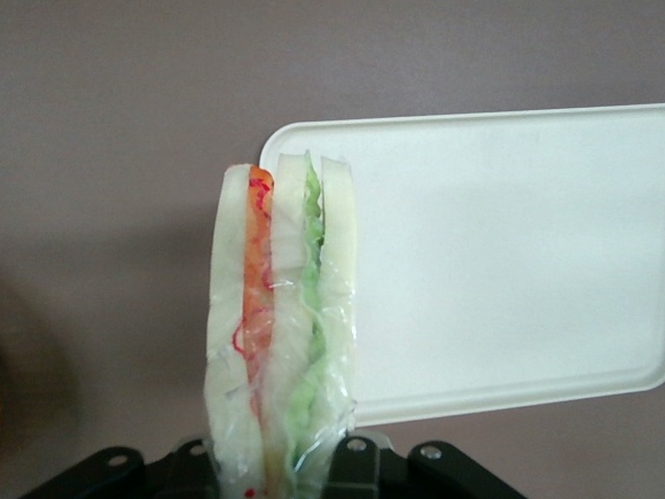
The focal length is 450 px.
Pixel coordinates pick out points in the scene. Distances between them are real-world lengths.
- distance between pixel column 490, row 353 and pixel column 62, row 241: 37.4 cm
- depth at pixel column 21, row 483: 38.8 cm
- distance from camera to pixel column 62, row 241: 35.5 cm
